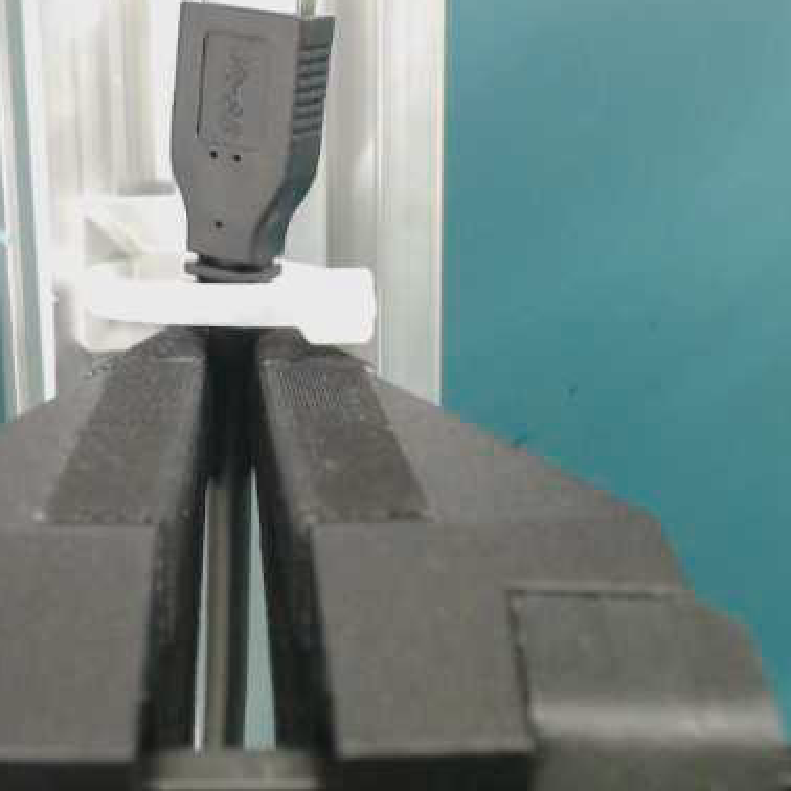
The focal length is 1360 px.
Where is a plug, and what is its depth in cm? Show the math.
Pixel: (252, 63)
Endpoints: (177, 78), (325, 90)
Size in the image = sqrt((325 - 177)^2 + (90 - 78)^2) = 148 px
True size: about 1.4 cm
Distance from the camera = focal length * true size / size in the image = 1360 * 1.4 / 148 = 12.9 cm
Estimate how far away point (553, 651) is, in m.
0.079
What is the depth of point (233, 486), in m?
0.134
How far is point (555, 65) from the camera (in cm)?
22.7
